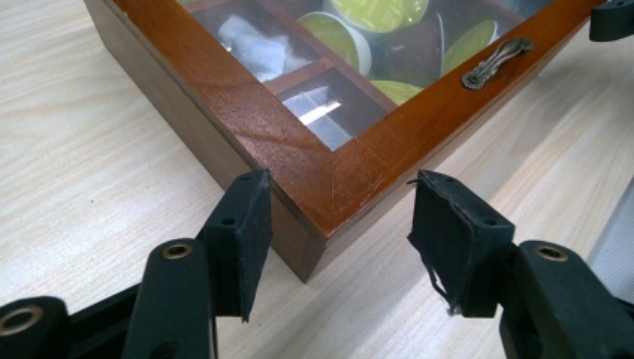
What is the depth value of the point at [219, 277] (cm)? Roughly is fine. Tell me briefly.
Answer:
I'd say 7 cm.
Can you tell me which is farther away, the point at [42, 322] or the small metal handle at [498, 62]? Tell me briefly.
Answer:
My answer is the small metal handle at [498, 62].
Guess how far the point at [118, 106] is from the lens. [cm] Roughly is fine. Tell me briefly.
Answer:
The camera is 18 cm from the point at [118, 106].
Let me check the distance from the point at [117, 159] to the small metal handle at [498, 62]. [cm] Roughly is fine. Tell me briefly.
Answer:
Close to 19 cm.
When you look at this picture and think about how far things are from the camera, which would you say is nearer, the point at [319, 322] or the point at [567, 157]? Tell me briefly.
Answer:
the point at [319, 322]
